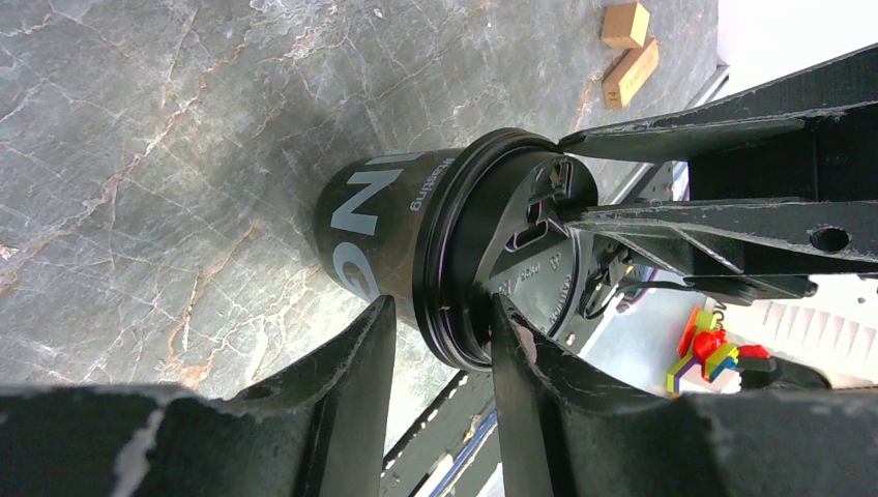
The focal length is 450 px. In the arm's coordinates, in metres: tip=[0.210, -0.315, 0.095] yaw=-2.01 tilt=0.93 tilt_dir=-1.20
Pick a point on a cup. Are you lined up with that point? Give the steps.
Cup: at (378, 229)
Where the gripper would land if lowered vertically: (440, 305)
Error right in the picture ≈ -0.005 m
Error up in the picture ≈ 0.022 m
Picture right, in the arm's axes = (cos(yaw), sin(yaw)) = (cos(-2.01), sin(-2.01)) = (-0.425, -0.905)
Picture up, in the arm's axes = (-sin(yaw), cos(yaw)) = (0.905, -0.425)
Move = error right × picture right + error up × picture up = -0.005 × (-0.425, -0.905) + 0.022 × (0.905, -0.425) = (0.022, -0.005) m
New position = tip + move = (0.210, -0.315) + (0.022, -0.005) = (0.232, -0.320) m
Length of the move = √(0.022² + (-0.005)²) = 0.023 m
Lined up (within 0.02 m)? 0.023 ≥ 0.02, so no
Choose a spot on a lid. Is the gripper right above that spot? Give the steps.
Lid: at (470, 238)
Where the gripper would land if lowered vertically: (440, 305)
Error right in the picture ≈ 0.003 m
Error up in the picture ≈ 0.024 m
Picture right, in the arm's axes = (cos(yaw), sin(yaw)) = (cos(-2.01), sin(-2.01)) = (-0.425, -0.905)
Picture up, in the arm's axes = (-sin(yaw), cos(yaw)) = (0.905, -0.425)
Move = error right × picture right + error up × picture up = 0.003 × (-0.425, -0.905) + 0.024 × (0.905, -0.425) = (0.020, -0.013) m
New position = tip + move = (0.210, -0.315) + (0.020, -0.013) = (0.230, -0.328) m
Length of the move = √(0.020² + (-0.013)²) = 0.024 m
Lined up (within 0.02 m)? 0.024 ≥ 0.02, so no
